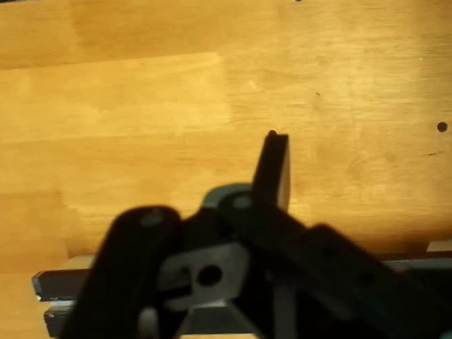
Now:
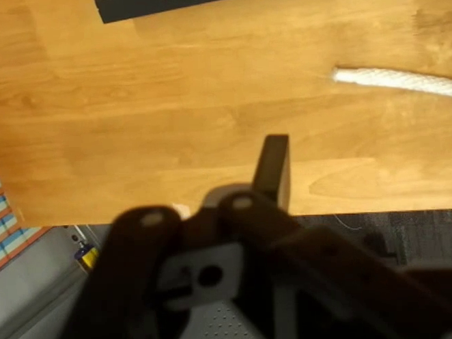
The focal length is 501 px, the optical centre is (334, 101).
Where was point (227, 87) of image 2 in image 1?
out of view
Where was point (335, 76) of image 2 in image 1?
out of view
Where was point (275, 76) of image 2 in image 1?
out of view
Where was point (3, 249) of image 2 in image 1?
out of view
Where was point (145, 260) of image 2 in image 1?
on the gripper
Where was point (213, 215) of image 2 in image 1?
on the gripper
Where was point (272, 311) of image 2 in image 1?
on the gripper
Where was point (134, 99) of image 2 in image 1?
out of view
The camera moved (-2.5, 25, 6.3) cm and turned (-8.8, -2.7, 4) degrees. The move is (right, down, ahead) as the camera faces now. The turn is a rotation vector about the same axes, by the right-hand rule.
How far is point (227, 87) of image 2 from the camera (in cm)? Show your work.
Same point in image 1: out of view, so can't triangulate
Depth ≈ 55.1 cm
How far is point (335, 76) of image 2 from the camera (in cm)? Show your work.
Same point in image 1: out of view, so can't triangulate
Depth ≈ 50.7 cm
